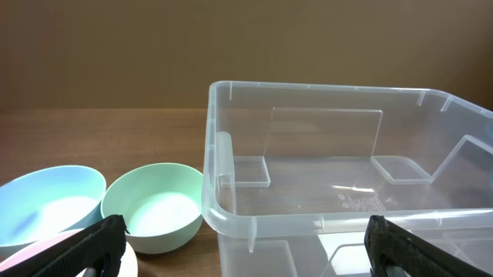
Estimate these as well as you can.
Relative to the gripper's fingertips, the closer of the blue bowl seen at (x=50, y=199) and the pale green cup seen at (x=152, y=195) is the pale green cup.
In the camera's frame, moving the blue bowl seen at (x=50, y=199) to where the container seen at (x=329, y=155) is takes 39.5 centimetres right, 4.9 centimetres up and 12.6 centimetres forward.
